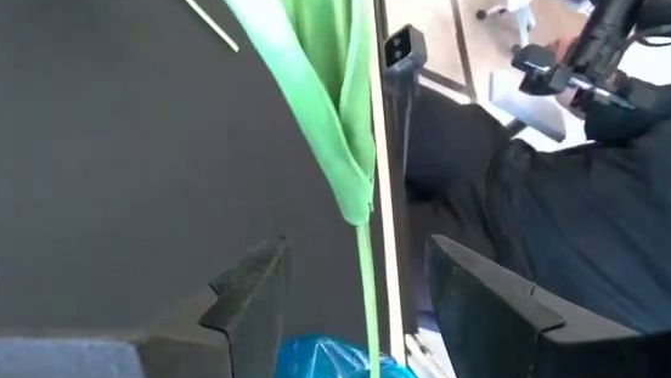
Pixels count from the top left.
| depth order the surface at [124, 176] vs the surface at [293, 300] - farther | surface at [293, 300] |
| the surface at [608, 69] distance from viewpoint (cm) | 50.2 |
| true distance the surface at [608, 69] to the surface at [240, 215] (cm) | 49.3 |
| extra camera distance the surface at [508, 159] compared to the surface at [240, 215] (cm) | 45.3 |
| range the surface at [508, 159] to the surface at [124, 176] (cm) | 69.5 |
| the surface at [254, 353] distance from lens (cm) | 7.1 |
